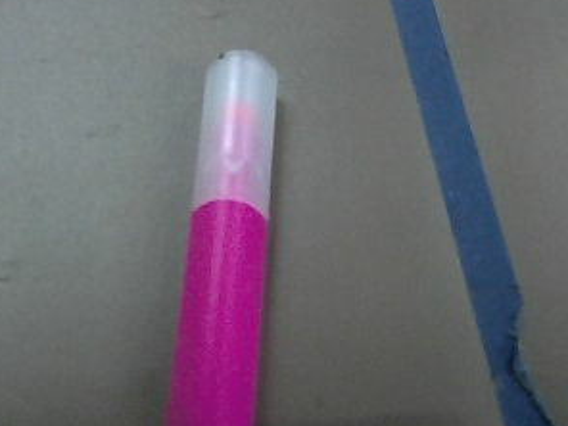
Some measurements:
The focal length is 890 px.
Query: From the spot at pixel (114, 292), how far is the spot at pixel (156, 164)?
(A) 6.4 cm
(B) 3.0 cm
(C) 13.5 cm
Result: (B) 3.0 cm
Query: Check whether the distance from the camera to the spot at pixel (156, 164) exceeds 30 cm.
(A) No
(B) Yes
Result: (A) No
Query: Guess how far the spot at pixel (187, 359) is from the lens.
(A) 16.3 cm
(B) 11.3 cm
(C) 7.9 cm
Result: (A) 16.3 cm
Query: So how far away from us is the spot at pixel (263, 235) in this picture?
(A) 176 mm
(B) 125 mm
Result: (A) 176 mm
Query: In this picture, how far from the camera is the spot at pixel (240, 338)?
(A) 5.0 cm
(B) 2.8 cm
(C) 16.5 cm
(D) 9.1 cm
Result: (C) 16.5 cm
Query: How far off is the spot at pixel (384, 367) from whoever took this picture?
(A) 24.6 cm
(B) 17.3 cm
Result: (B) 17.3 cm
